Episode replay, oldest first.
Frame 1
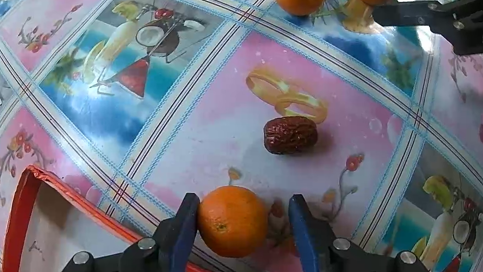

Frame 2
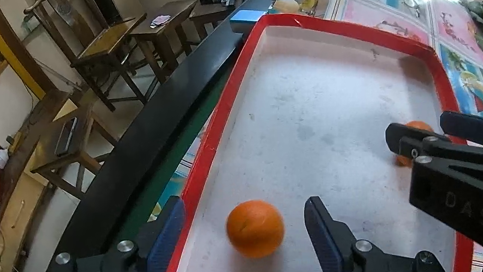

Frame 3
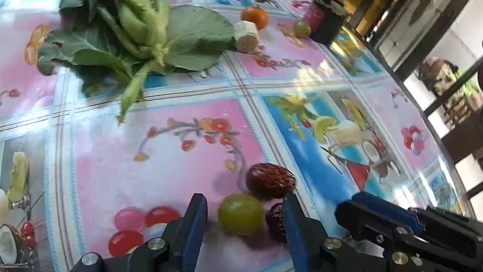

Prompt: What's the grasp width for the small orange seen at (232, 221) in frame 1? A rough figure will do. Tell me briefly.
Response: 3 cm wide.

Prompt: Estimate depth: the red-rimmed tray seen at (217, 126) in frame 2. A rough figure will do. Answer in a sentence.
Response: That's 16 cm.

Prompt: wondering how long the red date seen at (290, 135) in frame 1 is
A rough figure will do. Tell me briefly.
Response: close to 3 cm

